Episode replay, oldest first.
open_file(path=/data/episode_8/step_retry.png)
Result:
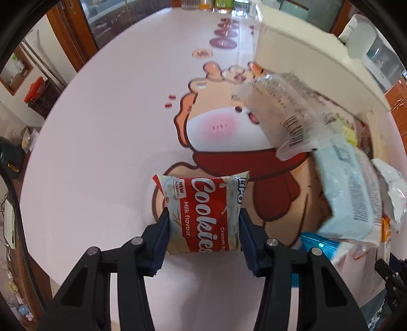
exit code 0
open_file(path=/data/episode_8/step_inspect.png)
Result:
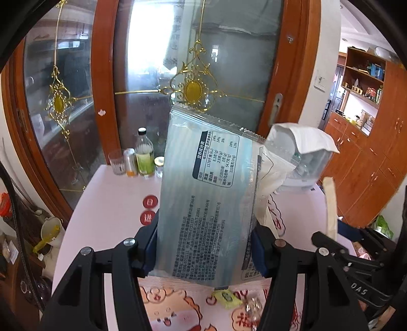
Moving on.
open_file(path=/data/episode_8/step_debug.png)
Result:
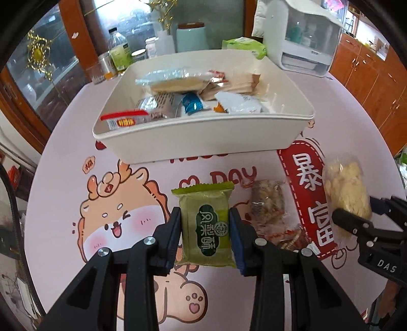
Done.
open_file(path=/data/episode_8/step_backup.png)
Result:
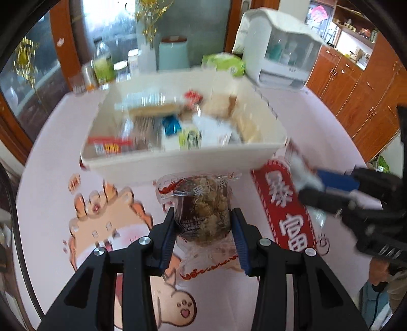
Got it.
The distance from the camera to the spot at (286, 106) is 42.4 centimeters.
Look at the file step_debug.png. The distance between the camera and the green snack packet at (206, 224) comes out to 10.7 centimeters.
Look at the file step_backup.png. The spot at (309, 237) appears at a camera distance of 22.1 centimeters.
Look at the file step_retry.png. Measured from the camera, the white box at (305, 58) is 14.4 centimeters away.
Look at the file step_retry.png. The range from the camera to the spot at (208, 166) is 15.0 centimeters.
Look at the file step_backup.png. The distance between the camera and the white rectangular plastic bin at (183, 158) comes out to 20.6 centimeters.
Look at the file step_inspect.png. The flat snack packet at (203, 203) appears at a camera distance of 8.6 centimeters.
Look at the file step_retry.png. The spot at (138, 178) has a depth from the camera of 14.5 centimeters.
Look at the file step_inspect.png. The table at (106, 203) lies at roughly 48.7 centimeters from the camera.
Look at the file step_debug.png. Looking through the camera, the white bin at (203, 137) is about 19.9 centimeters away.
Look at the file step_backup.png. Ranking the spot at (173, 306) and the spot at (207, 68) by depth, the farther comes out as the spot at (207, 68).
